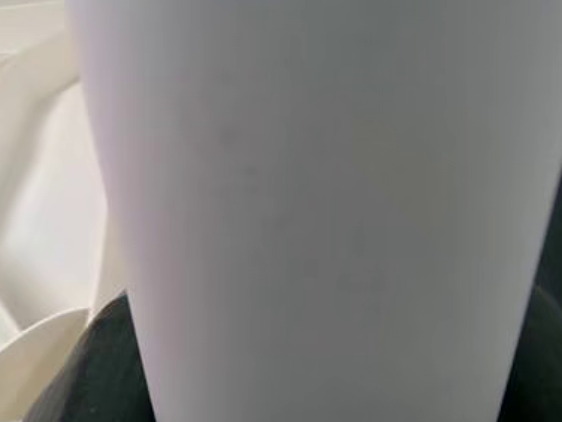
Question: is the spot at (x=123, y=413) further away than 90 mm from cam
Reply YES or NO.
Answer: NO

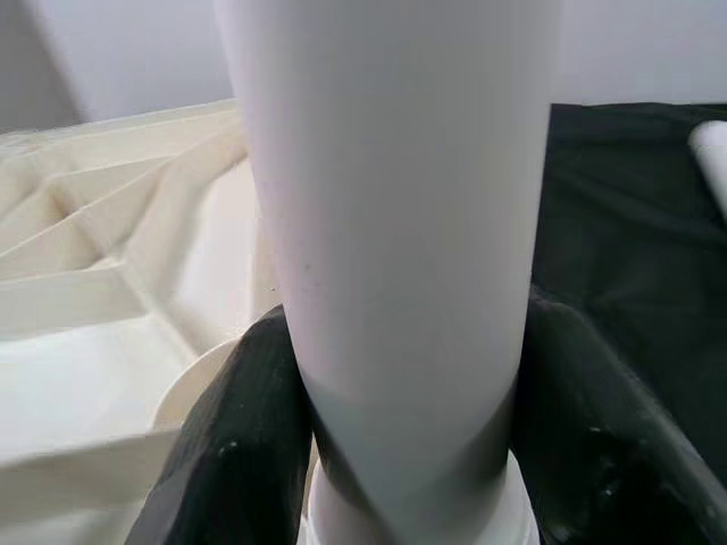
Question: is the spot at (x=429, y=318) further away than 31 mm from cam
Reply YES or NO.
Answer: YES

